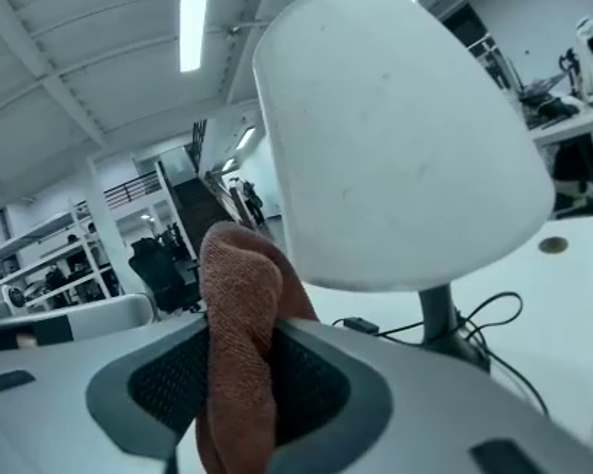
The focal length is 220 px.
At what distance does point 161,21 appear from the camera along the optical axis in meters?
1.129

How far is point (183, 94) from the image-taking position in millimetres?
2400

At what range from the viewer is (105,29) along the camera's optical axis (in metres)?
0.854

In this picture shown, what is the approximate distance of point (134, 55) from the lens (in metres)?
1.311

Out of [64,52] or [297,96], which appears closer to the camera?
[297,96]

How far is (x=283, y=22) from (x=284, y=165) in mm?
96

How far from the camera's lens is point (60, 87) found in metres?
0.960

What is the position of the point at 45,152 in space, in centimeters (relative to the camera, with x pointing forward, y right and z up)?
(158.9, -331.9, 106.7)

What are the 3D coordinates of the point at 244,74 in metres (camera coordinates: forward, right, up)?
(2.603, -0.653, 2.352)

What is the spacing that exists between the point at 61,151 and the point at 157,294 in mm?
2626

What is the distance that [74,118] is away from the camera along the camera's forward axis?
1.319m

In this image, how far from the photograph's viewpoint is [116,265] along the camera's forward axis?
2.255 meters

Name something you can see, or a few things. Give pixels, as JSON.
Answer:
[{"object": "stem", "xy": [437, 309]}]

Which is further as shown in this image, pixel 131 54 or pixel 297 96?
pixel 131 54

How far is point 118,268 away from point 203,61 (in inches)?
114.60

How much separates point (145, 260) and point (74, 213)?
3.627 feet

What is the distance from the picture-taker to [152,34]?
1.208 meters

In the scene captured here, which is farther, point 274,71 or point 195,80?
point 195,80
